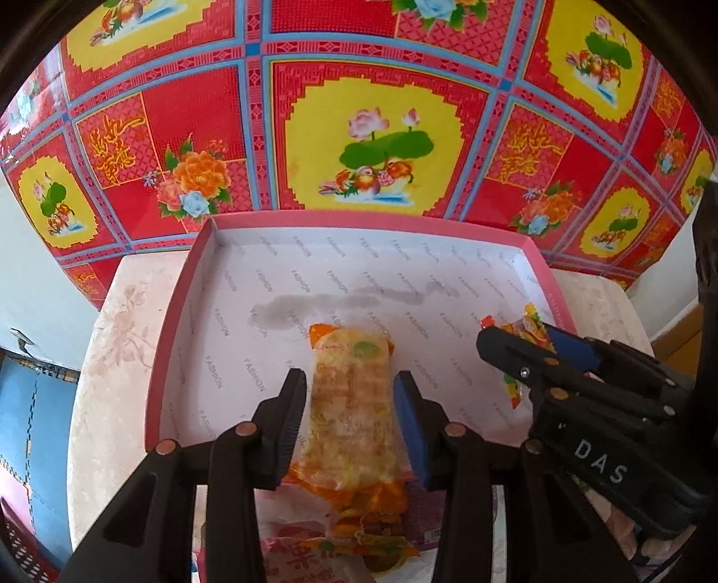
The image puts pixel (522, 281) at a depth of 221 millimetres.
The estimated distance from pixel (418, 230) to pixel (553, 288) is 127 millimetres.
The range offset of pixel (218, 224) beyond pixel (197, 430) is 57 millimetres.
Subtracting the depth of pixel (469, 515) from that of pixel (553, 288) gives 140 millimetres.
The estimated depth of pixel (397, 121) from the camera is 138 millimetres.
